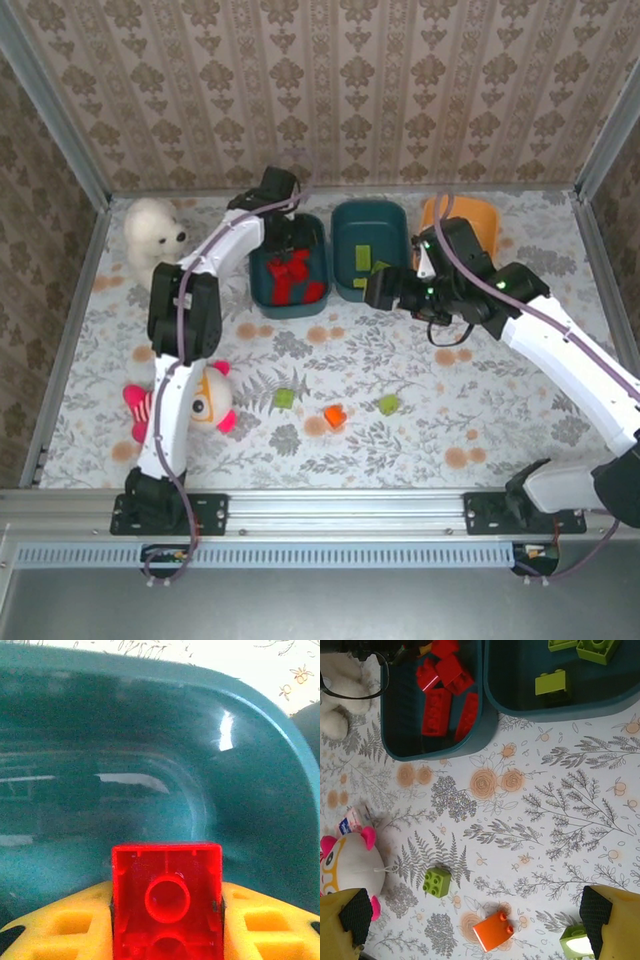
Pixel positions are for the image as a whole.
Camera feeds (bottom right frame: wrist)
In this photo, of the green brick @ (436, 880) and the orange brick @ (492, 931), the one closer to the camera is the orange brick.
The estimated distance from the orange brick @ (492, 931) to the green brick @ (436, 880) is 10 cm.
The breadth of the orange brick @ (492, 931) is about 4 cm.
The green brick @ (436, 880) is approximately 4 cm in width.
